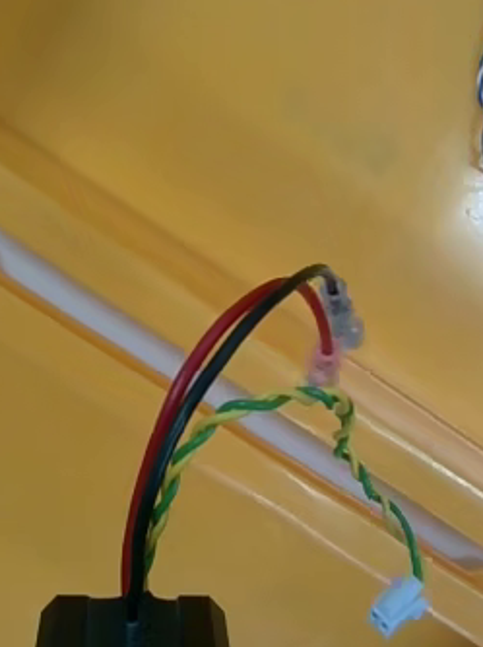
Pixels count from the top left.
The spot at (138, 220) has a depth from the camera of 267 millimetres.
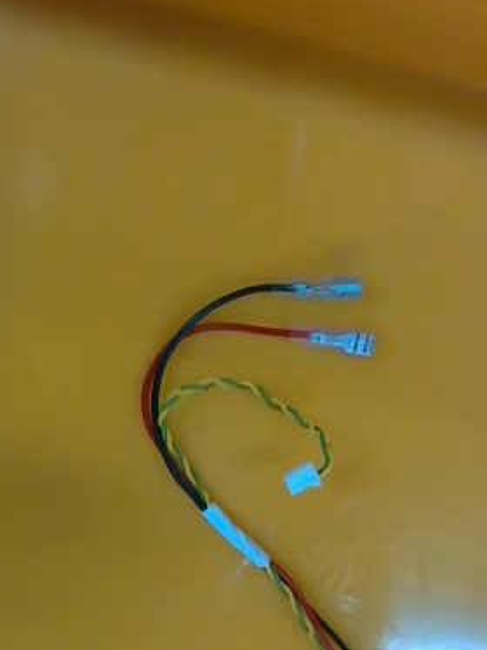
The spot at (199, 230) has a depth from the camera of 172 millimetres.
